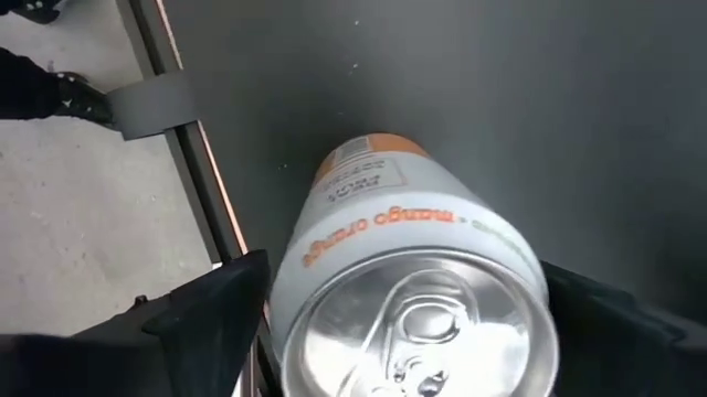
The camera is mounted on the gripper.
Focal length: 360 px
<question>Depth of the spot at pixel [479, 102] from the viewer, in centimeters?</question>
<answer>Roughly 18.3 cm.</answer>
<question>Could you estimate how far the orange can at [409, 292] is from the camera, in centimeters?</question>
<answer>Looks like 7.5 cm.</answer>
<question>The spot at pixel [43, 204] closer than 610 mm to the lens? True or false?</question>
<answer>False</answer>
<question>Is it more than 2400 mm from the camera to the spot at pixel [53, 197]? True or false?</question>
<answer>False</answer>
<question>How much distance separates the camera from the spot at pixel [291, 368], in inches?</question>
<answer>Its depth is about 3.1 in.</answer>
